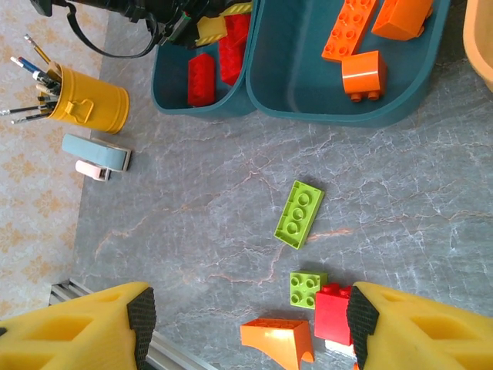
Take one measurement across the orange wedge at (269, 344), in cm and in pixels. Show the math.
Actual size ≈ 7.0 cm
Endpoints: (242, 344), (312, 344)
Size in pixels = 312 − 242 = 70 px
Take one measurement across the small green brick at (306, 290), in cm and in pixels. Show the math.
Actual size ≈ 3.3 cm
Endpoints: (306, 308), (308, 272)
Size in pixels = √((308 − 306)² + (308 − 272)²) = 36 px
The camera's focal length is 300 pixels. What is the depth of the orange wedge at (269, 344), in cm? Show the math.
Distance = focal length × actual size / size in pixels = 300 × 7.0 / 70 = 30.0 cm
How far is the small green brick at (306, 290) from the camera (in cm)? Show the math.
Distance = focal length × actual size / size in pixels = 300 × 3.3 / 36 = 27.5 cm
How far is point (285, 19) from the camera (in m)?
0.318
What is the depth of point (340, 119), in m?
0.232
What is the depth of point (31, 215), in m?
0.628
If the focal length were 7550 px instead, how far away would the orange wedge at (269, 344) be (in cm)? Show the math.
Distance = focal length × actual size / size in pixels = 7550 × 7.0 / 70 = 755.0 cm
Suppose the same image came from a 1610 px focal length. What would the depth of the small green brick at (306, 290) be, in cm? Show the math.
Distance = focal length × actual size / size in pixels = 1610 × 3.3 / 36 = 147.6 cm
